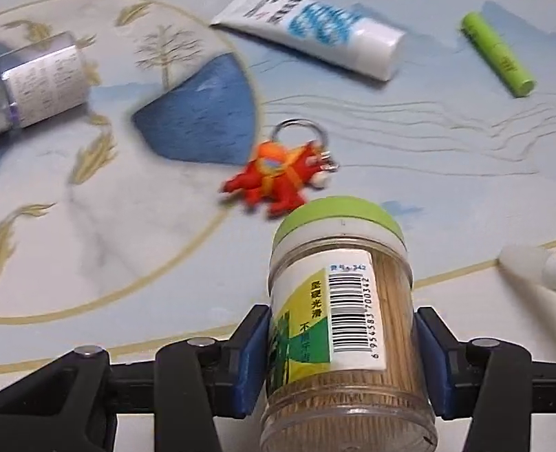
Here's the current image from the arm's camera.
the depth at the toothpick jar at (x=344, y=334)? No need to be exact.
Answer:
119 mm
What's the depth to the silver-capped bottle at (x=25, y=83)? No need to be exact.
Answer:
237 mm
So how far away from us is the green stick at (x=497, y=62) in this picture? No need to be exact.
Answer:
338 mm
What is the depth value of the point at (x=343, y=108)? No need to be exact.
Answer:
302 mm
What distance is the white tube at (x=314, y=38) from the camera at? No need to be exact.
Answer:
306 mm
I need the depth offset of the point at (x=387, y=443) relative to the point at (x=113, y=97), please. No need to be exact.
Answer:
-178 mm
